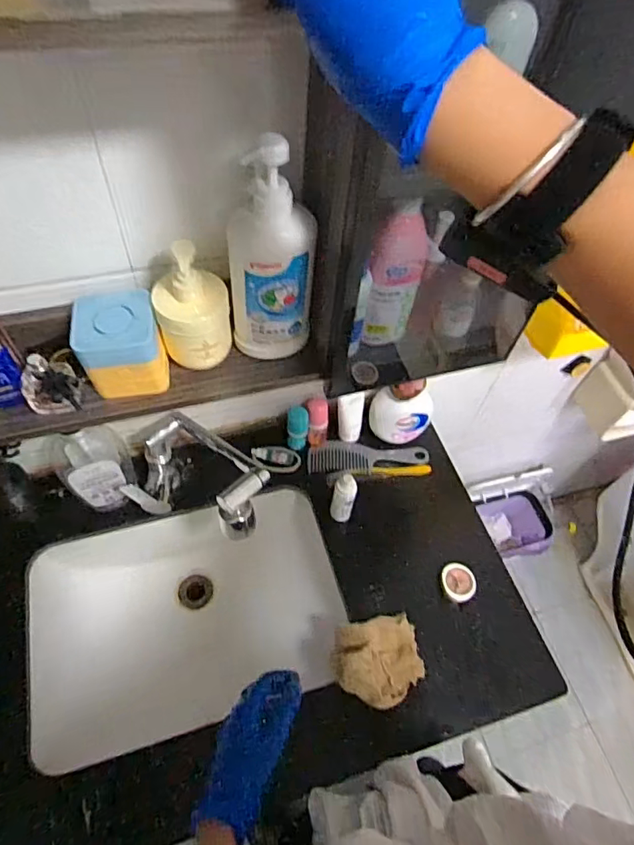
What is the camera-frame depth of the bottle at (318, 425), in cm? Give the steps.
Edge pixels: (317, 397), (319, 447)
Physical size parallel to the image plane ≈ 8.2 cm
Size in the image = √((319 - 317)² + (447 - 397)²) = 50 px
Focal length ≈ 520 px
Distance = focal length × physical size / size in the image = 520 × 8.2 / 50 = 85.3 cm
